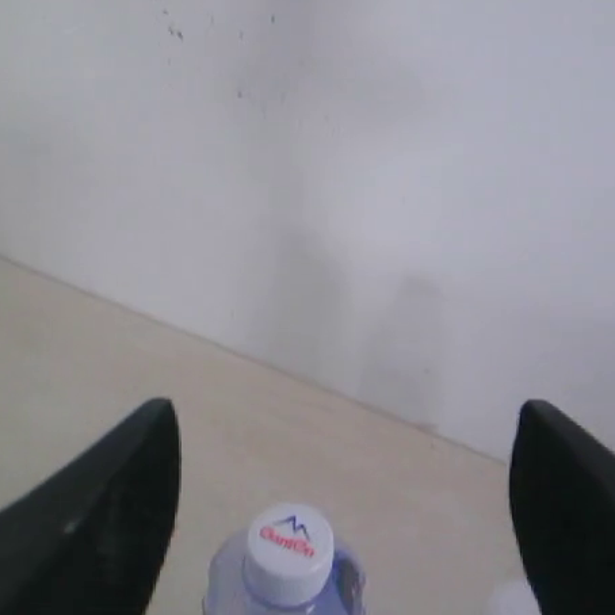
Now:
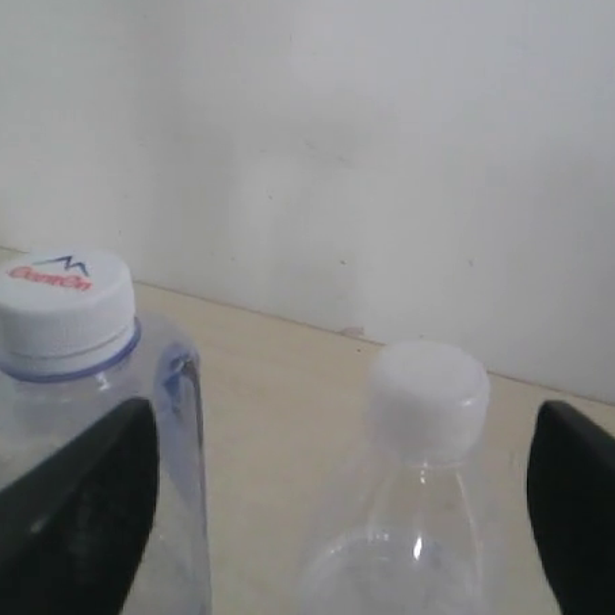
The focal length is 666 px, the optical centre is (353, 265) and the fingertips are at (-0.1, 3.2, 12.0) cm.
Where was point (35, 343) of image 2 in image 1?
[278, 589]
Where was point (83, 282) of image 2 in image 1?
[308, 548]
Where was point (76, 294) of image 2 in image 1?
[305, 559]
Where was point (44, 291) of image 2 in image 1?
[285, 555]
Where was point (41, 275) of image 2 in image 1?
[281, 538]
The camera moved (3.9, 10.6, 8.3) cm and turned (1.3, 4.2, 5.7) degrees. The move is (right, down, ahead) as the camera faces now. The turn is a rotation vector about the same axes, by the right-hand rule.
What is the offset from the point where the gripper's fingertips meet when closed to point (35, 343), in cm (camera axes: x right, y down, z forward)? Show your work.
In image 1: (278, 589)
Lens distortion: small
With the camera's turn undone = (278, 589) rotated by (-1.3, -4.2, -5.7) degrees = (261, 619)
Disparity in y = 619 - 343 = 276 px
Pixels from centre = 619 - 265 = 354 px
Depth = (focal length * move down - pixels from centre * move ahead) / disparity = (666 * 10.6 - 354 * 8.3) / 276 = (7059.6 - 2938.2) / 276 = 4121.4 / 276 = 14.9 cm
Right of the camera = (x - centre x) * depth / focal length = (35 - 353) * 14.9 / 666 = -7.1 cm
Down from the camera = (y - centre y) * depth / focal length = (343 - 265) * 14.9 / 666 = 1.7 cm
Offset = (right, down, depth) - fingertips = (-7.1, 1.7, 14.9) - (-0.1, 3.2, 12.0) = (-7.0, -1.5, 2.9) cm
Is that point where the fingertips would close? no
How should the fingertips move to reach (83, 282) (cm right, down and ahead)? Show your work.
In image 1: (308, 548)
Lens distortion: small
With the camera's turn undone = (308, 548) rotated by (-1.3, -4.2, -5.7) degrees = (288, 573)
Disparity in y = 573 - 282 = 291 px
Pixels from centre = 573 - 265 = 308 px
Depth = (focal length * move down - pixels from centre * move ahead) / disparity = (666 * 10.6 - 308 * 8.3) / 291 = (7059.6 - 2556.4) / 291 = 4503.2 / 291 = 15.5 cm
Right of the camera = (x - centre x) * depth / focal length = (83 - 353) * 15.5 / 666 = -6.3 cm
Down from the camera = (y - centre y) * depth / focal length = (282 - 265) * 15.5 / 666 = 0.4 cm
Offset = (right, down, depth) - fingertips = (-6.3, 0.4, 15.5) - (-0.1, 3.2, 12.0) = (-6.2, -2.8, 3.5) cm
Is that point where the fingertips would close? no
